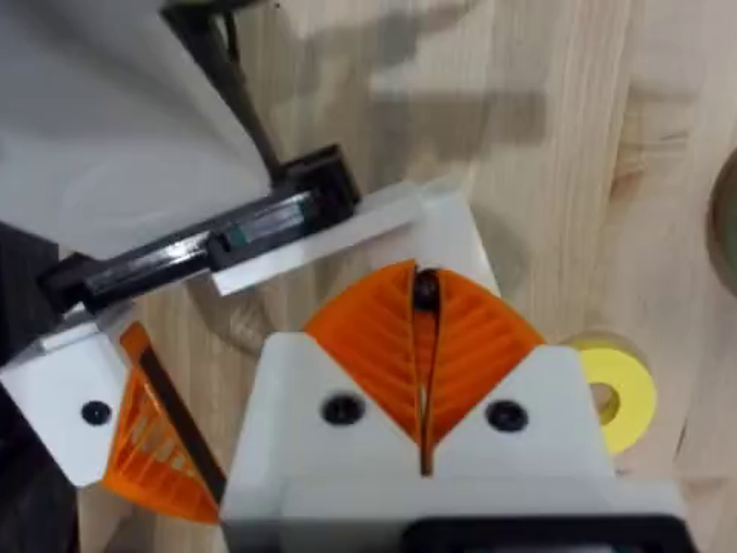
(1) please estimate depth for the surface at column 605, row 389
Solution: 397 millimetres
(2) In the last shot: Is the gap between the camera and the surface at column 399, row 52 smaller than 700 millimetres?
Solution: Yes
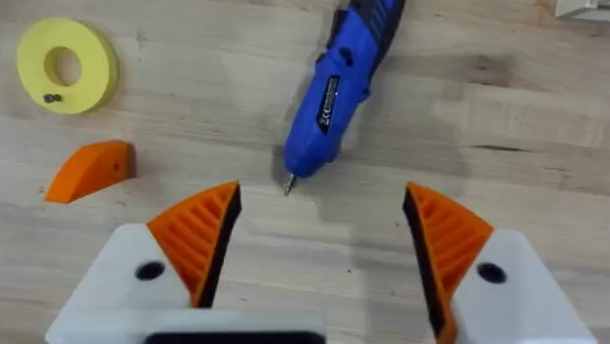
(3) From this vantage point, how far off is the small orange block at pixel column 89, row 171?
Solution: 313 millimetres
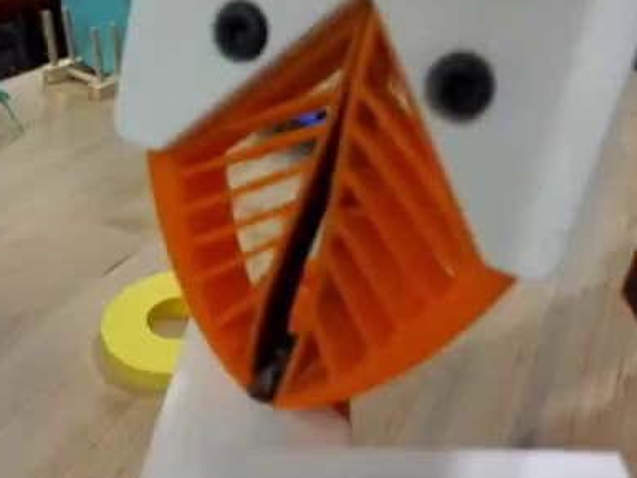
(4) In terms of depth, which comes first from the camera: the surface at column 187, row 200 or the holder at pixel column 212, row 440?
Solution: The holder at pixel column 212, row 440
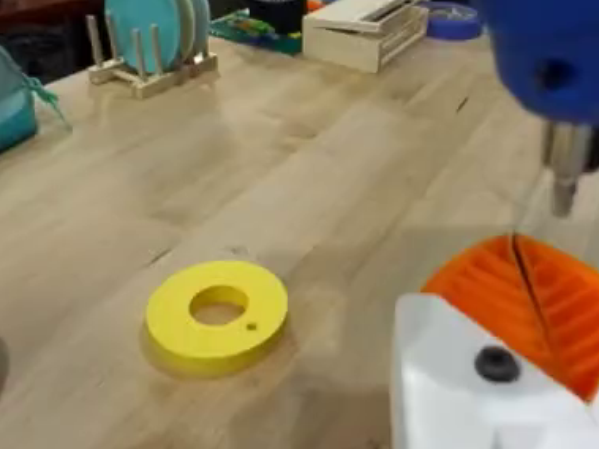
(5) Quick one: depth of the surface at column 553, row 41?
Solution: 78 millimetres
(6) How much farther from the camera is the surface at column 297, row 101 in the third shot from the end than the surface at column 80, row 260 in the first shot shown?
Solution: 179 millimetres
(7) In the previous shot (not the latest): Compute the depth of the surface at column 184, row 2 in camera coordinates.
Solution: 120 millimetres
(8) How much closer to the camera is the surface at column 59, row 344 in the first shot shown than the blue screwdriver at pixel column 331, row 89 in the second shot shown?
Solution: 112 millimetres
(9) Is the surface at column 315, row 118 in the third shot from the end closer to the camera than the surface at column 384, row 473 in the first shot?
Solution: No
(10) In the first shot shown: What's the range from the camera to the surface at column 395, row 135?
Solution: 352 millimetres
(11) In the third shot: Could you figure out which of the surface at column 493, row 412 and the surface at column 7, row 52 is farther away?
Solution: The surface at column 7, row 52
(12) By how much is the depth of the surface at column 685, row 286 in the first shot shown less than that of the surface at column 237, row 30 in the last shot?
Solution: 460 millimetres
